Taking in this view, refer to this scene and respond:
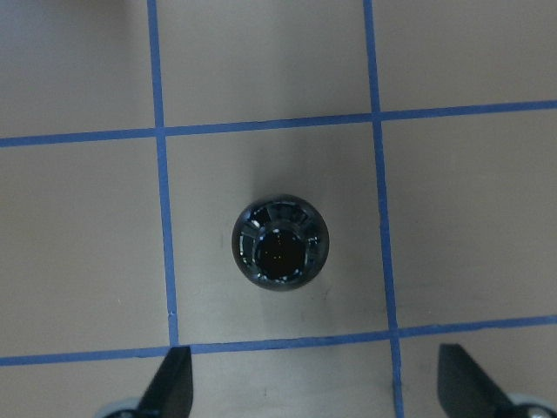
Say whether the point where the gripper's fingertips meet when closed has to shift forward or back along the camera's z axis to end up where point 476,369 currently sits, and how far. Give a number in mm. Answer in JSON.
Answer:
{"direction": "back", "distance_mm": 36}

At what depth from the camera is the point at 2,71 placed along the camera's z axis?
442mm

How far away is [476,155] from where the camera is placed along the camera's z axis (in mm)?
452

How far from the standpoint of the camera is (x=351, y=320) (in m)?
0.447

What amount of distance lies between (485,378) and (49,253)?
1.476 ft

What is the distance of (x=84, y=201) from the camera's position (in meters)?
0.442

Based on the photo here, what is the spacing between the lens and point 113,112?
1.456 ft

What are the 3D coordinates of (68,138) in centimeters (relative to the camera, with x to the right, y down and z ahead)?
(-23.5, -7.6, 44.2)

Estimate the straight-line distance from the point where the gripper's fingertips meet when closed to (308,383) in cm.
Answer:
31.5

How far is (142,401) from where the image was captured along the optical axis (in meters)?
0.112

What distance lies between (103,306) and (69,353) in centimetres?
6.3

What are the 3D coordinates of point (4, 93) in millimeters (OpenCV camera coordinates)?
(-306, -126, 441)

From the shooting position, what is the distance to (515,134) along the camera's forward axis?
17.84 inches

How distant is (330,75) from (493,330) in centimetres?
33.9

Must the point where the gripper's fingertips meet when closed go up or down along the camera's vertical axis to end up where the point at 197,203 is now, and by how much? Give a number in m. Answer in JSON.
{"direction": "up", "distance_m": 0.064}

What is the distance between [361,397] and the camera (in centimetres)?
44.6

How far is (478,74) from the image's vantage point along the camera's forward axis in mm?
453

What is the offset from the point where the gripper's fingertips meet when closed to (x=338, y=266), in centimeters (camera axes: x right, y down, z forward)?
(5.0, 0.7, 28.7)

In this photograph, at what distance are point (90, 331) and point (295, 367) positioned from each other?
0.228 meters

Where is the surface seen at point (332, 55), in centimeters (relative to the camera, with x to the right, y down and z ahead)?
(5.7, -17.1, 45.0)

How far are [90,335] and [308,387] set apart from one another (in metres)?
0.246

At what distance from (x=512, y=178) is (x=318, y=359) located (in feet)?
0.974
